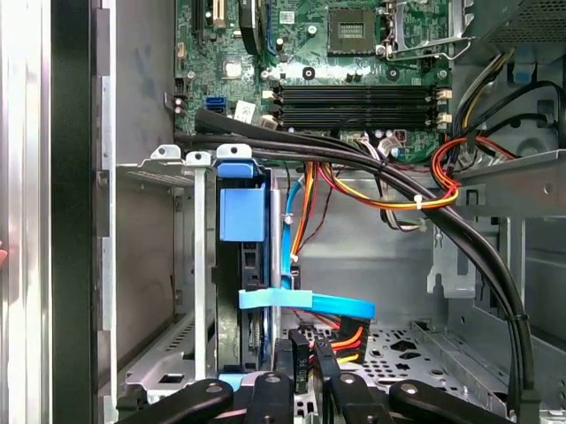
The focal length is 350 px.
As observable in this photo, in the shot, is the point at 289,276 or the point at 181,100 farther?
the point at 181,100

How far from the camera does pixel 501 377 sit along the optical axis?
0.732 ft

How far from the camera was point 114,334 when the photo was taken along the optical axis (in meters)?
0.164

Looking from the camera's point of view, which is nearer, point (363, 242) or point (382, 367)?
point (382, 367)

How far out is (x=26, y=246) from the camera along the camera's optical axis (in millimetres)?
337

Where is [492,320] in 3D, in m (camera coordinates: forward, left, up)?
(0.243, -0.147, -0.073)

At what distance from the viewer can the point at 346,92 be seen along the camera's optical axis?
30.5cm

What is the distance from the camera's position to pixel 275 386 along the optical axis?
106 mm

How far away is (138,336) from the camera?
23.1 cm

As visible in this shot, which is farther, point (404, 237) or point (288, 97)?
point (404, 237)

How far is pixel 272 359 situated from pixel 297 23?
0.922 ft

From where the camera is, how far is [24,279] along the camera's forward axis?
33.7 cm

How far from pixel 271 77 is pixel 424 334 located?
0.845 ft

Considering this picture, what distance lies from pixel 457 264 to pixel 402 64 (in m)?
0.180

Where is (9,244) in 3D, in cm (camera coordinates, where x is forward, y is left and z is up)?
(33.8, 26.8, -2.8)

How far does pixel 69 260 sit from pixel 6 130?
266 millimetres

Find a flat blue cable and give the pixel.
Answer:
[306, 300]

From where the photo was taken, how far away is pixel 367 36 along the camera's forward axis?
30.8cm
